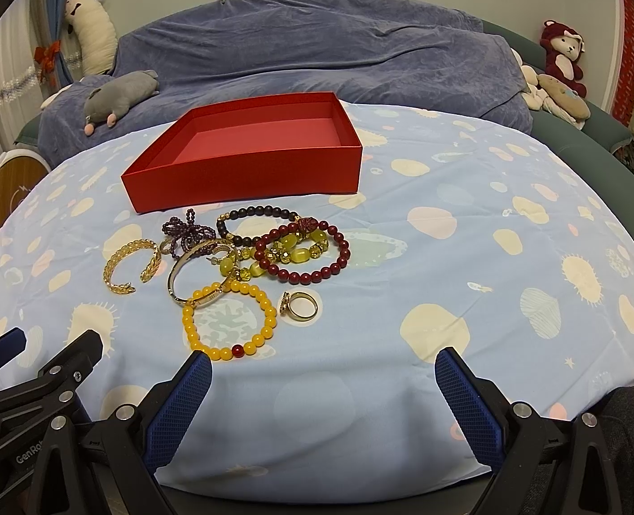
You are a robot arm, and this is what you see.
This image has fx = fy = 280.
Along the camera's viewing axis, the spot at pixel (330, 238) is 22.3 centimetres out.
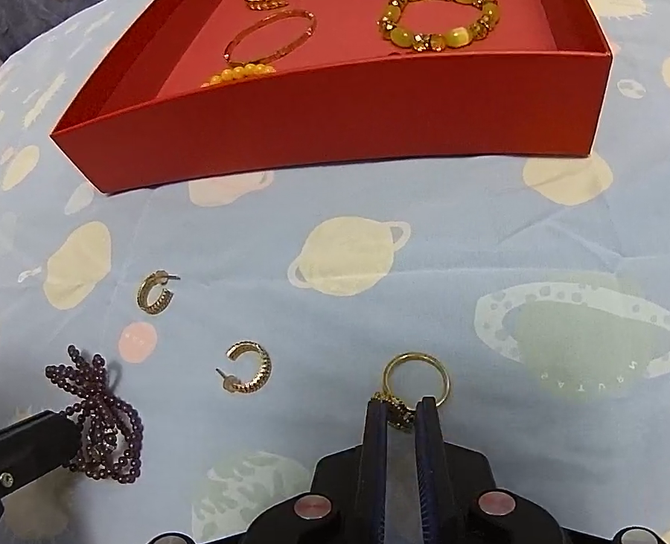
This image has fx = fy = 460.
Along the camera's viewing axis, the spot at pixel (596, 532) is 9.7 centimetres out.
